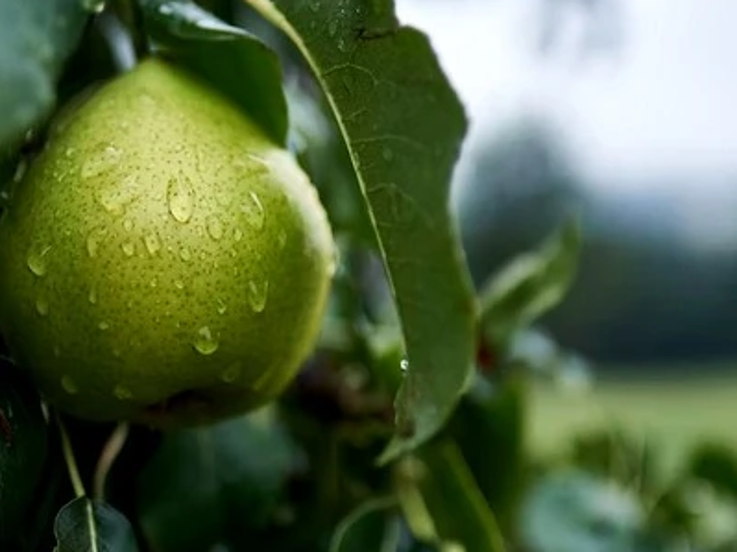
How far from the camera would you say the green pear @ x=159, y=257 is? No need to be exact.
The depth is 12 in.
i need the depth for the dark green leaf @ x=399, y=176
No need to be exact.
Roughly 12 in from the viewpoint.
